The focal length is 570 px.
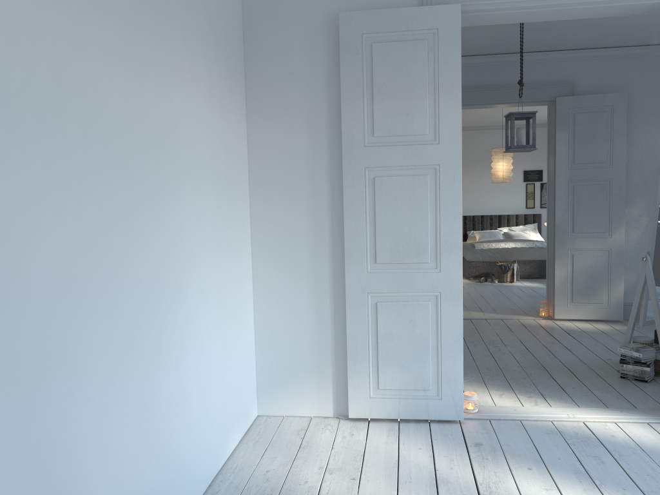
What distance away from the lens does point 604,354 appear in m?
4.73

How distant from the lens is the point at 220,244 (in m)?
2.85

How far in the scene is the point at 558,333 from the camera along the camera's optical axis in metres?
5.52

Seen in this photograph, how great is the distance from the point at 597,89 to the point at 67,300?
233 inches

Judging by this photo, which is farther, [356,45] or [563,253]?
[563,253]

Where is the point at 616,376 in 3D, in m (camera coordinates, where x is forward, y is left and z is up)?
(4.12, -2.07, -0.85)

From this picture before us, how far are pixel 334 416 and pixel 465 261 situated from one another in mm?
6955

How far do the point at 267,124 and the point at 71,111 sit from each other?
1853 mm

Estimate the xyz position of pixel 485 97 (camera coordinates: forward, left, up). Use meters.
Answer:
(6.05, -1.65, 1.70)

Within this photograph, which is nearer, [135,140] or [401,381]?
[135,140]

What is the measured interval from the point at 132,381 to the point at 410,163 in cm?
195

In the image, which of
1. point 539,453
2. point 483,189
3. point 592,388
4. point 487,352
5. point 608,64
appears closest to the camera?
point 539,453

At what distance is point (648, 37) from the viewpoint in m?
5.48

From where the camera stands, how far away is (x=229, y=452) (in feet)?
9.71

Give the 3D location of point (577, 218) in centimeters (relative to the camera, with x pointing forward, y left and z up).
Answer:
(597, -258, 42)

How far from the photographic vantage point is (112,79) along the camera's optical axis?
1812 millimetres

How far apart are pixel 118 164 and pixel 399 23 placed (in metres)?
1.95

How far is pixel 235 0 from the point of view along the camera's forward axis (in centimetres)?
319

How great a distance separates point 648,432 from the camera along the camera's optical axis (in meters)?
3.12

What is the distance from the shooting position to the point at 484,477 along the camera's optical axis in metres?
2.65

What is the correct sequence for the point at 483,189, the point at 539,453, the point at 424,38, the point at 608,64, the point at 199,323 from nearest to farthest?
the point at 199,323 → the point at 539,453 → the point at 424,38 → the point at 608,64 → the point at 483,189

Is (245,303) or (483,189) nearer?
(245,303)

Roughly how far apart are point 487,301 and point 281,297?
462 cm
